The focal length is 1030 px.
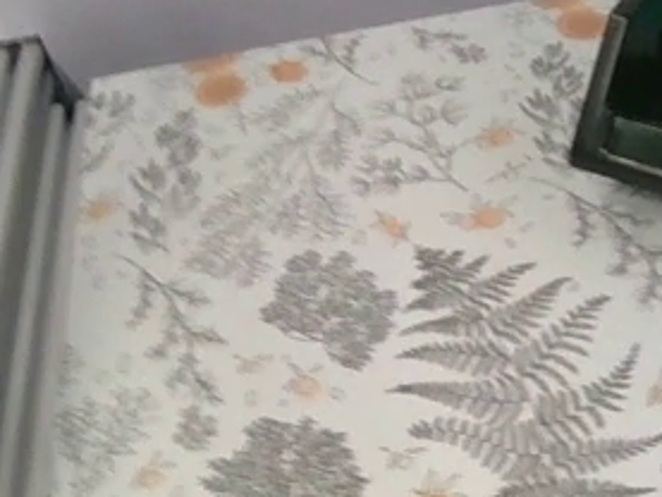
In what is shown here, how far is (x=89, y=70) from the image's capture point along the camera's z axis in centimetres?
66.3

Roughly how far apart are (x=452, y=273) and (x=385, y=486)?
4.41 inches

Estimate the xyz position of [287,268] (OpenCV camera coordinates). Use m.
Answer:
(-0.019, 0.010, 0.475)

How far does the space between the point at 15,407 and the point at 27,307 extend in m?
0.06

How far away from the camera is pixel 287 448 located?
40.3 cm

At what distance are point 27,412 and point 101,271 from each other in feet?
0.27

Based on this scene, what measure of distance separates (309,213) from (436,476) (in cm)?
16.2

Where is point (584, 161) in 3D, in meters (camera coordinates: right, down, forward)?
(0.112, -0.038, 0.452)

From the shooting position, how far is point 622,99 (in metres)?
0.45

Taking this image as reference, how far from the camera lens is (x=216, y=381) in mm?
435

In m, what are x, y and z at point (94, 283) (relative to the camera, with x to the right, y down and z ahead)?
(-0.111, 0.017, 0.489)

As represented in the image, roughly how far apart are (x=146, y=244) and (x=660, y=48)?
25.9cm

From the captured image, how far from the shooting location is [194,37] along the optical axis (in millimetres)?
651

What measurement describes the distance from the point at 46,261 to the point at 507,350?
236mm

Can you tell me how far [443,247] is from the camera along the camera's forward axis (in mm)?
468

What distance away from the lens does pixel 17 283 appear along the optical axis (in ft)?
1.65

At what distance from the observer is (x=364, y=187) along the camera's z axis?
0.51 metres

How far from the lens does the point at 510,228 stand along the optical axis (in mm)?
470
